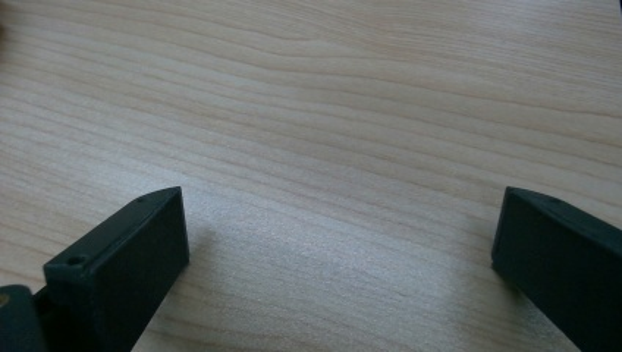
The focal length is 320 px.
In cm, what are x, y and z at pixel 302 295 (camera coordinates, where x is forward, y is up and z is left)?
(9.3, -3.5, 0.2)

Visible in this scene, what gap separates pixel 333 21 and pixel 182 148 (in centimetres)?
8.8

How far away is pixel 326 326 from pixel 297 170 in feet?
0.163

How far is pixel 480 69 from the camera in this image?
130mm

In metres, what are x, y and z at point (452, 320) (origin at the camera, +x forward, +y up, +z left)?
(0.090, -0.041, -0.040)

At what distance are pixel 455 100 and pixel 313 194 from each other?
0.223ft

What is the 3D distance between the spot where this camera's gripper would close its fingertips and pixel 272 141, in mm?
30

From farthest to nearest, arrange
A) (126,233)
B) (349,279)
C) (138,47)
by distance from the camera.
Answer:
(138,47) → (349,279) → (126,233)

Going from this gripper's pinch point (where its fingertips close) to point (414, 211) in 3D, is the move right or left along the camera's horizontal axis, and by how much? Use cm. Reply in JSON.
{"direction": "right", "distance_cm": 2.5}

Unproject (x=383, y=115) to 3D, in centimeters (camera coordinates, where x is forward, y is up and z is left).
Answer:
(12.1, 2.3, -2.8)

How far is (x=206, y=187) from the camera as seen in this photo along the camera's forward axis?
108 millimetres

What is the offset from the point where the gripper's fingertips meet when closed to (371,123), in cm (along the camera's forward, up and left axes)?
(0.7, 2.6, -1.4)

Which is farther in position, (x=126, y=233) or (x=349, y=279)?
(x=349, y=279)

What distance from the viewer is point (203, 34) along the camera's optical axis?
0.464 ft

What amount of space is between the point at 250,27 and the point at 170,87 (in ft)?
0.148

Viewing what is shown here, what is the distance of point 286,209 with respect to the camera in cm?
10.5

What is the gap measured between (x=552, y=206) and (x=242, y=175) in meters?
0.087

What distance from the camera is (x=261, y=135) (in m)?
0.117

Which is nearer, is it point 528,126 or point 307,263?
point 307,263

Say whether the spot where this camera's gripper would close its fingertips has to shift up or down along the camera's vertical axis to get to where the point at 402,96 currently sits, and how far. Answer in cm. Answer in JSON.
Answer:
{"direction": "up", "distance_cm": 3.8}

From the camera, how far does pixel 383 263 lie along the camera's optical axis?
0.097 metres

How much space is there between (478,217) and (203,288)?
0.089 m

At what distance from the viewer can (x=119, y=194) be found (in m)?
0.108

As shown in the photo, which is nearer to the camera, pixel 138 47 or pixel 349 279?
pixel 349 279

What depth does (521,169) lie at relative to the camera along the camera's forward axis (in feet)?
0.362

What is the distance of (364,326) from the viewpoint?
89 mm

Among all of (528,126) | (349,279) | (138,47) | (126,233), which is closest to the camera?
(126,233)
